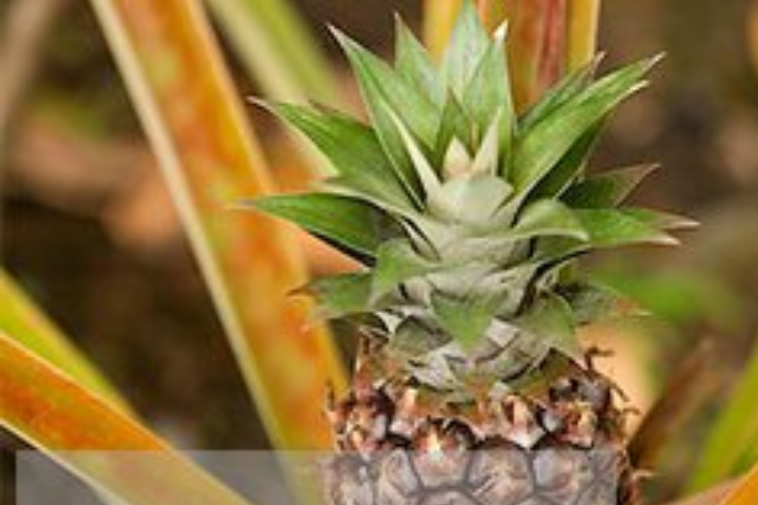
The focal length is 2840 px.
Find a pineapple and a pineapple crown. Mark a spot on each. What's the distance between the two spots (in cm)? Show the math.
Pineapple: pixel (476, 352), depth ≈ 89.1 cm
Pineapple crown: pixel (467, 207), depth ≈ 87.0 cm
Difference in the image plane ≈ 4.3 cm
Depth difference = 89.1 - 87.0 = 2.1 cm
Total distance = √(difference in the image plane² + depth difference²) = √(4.3² + 2.1²) = 4.8 cm
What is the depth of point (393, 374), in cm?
90.1
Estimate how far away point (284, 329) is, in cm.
103.8
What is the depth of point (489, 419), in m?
0.89
